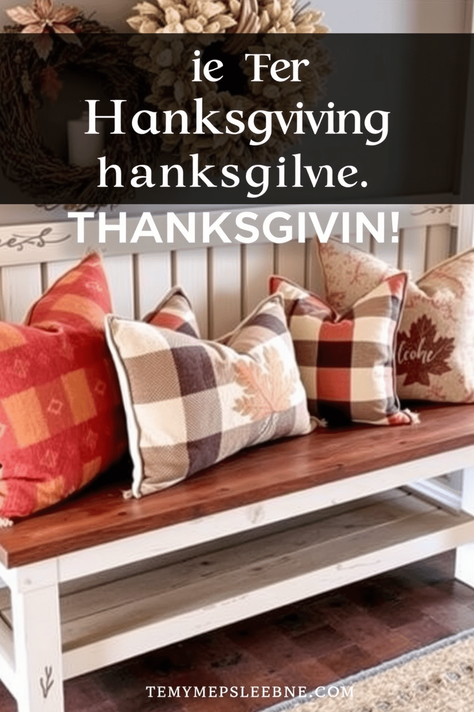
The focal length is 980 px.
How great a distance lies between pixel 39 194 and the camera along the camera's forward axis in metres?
2.18

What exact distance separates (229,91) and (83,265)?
0.56 m

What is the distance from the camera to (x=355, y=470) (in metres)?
2.15

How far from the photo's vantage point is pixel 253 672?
2244 mm

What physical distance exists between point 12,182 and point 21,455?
26.1 inches

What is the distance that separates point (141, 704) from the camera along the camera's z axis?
213 cm

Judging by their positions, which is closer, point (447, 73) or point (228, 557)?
point (228, 557)

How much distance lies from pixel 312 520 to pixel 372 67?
121 centimetres

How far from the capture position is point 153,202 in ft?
7.84

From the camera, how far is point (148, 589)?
7.20 feet

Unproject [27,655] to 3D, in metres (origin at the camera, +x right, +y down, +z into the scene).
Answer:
(-0.38, 0.55, 1.80)

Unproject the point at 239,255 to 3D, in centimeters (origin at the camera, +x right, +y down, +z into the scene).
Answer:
(1, -26, 254)

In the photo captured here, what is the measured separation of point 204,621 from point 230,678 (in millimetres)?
223

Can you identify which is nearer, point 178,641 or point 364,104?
point 178,641

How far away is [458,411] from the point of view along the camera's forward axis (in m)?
2.48

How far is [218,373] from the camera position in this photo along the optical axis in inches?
80.3

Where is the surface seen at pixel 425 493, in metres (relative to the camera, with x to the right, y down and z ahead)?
(0.51, 0.38, 2.69)

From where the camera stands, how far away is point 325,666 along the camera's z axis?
2.27m

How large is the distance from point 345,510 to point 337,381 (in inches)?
16.8

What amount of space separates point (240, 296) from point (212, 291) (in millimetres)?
89

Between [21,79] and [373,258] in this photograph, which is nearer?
[21,79]
